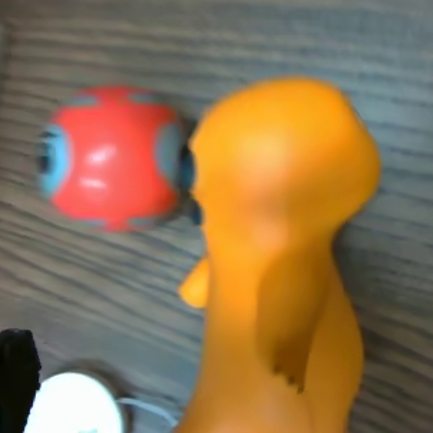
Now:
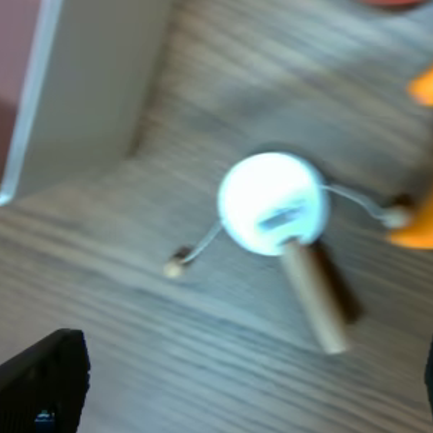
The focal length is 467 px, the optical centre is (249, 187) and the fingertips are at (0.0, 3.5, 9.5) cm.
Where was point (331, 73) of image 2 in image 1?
[113, 284]
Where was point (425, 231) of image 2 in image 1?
out of view
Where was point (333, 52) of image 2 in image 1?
[110, 264]
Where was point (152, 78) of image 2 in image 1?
out of view
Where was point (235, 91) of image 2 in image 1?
[30, 311]
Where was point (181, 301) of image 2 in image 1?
out of view
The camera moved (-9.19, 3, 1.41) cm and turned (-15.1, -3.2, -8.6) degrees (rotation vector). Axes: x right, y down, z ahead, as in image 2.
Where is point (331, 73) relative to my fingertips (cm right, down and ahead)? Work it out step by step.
Same point in image 1: (113, 284)
Lens distortion: small
Corrected for the turn = (113, 284) rotated by (15.1, 3.2, 8.6) degrees = (139, 141)
Shift in x = 139 - 331 = -192 px
Pixels from centre = 139 - 249 = -110 px
Depth = (focal length * move right - pixels from centre * move ahead) / shift = (467 * (-9.19) - (-110) * 1.41) / (-192) = (-4291.73 - (-155.1)) / (-192) = -4136.63 / (-192) = 21.5 cm
Right of the camera = (x - centre x) * depth / focal length = (331 - 249) * 21.5 / 467 = 3.8 cm
Down from the camera = (y - centre y) * depth / focal length = (73 - 187) * 21.5 / 467 = -5.2 cm
Offset = (right, down, depth) - fingertips = (3.8, -5.2, 21.5) - (0.0, 3.5, 9.5) = (3.8, -8.7, 12.0) cm
Between the fingers? no
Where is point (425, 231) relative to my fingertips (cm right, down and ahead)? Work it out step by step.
Same point in image 1: out of view, so can't triangulate
Depth by eye: about 17.0 cm
Right of the camera = (x - centre x) * depth / focal length = (425 - 249) * 17.0 / 467 = 6.4 cm
Down from the camera = (y - centre y) * depth / focal length = (231 - 187) * 17.0 / 467 = 1.6 cm
Offset = (right, down, depth) - fingertips = (6.4, 1.6, 17.0) - (0.0, 3.5, 9.5) = (6.4, -1.9, 7.5) cm
Between the fingers? no
